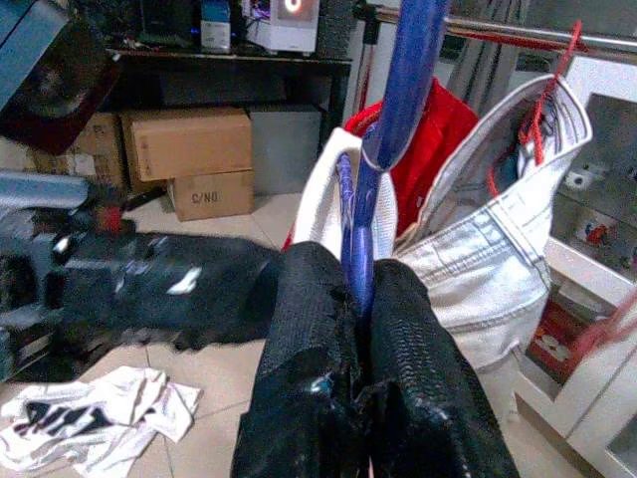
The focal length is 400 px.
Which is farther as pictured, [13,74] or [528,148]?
[528,148]

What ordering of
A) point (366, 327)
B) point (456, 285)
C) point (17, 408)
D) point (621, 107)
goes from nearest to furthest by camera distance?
point (366, 327), point (456, 285), point (621, 107), point (17, 408)

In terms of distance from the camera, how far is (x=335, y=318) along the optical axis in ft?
0.222

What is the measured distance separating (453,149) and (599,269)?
44.3 centimetres

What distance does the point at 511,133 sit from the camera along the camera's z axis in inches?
17.43

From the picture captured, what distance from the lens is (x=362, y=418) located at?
6.0 cm

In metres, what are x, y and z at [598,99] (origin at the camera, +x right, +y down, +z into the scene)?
(0.523, -0.252, 0.741)

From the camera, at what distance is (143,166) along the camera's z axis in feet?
4.563

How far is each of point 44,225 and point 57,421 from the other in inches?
39.96

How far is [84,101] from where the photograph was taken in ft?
0.422

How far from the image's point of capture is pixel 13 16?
0.109m

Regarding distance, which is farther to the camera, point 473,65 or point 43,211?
point 473,65

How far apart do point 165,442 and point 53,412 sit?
0.275 meters

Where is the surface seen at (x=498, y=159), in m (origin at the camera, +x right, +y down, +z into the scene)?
(0.207, -0.085, 0.459)

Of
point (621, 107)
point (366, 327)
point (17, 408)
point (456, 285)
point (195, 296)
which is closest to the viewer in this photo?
point (366, 327)

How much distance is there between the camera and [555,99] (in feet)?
1.225

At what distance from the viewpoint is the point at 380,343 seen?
0.067 m

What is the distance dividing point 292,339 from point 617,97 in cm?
87.9

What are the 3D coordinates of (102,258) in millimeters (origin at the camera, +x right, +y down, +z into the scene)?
(-57, 6, 105)

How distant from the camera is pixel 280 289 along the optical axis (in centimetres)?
8.6

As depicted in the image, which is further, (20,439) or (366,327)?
(20,439)

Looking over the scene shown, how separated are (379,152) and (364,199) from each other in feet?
0.040

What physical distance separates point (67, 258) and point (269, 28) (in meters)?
1.463
